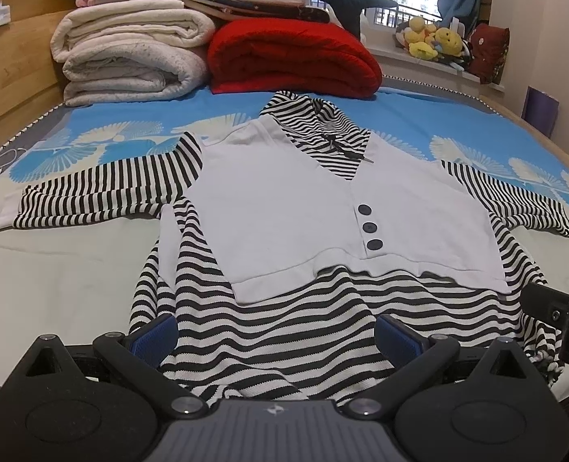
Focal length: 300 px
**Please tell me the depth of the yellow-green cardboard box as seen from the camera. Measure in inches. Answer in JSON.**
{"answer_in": null}

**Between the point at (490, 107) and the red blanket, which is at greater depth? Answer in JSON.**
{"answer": "point at (490, 107)"}

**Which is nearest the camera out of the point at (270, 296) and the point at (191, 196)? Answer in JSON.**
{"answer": "point at (270, 296)"}

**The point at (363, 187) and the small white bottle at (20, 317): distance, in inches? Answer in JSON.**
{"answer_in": null}

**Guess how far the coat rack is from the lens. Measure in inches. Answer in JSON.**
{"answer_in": null}

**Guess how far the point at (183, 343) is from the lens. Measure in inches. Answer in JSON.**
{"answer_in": 9.7}

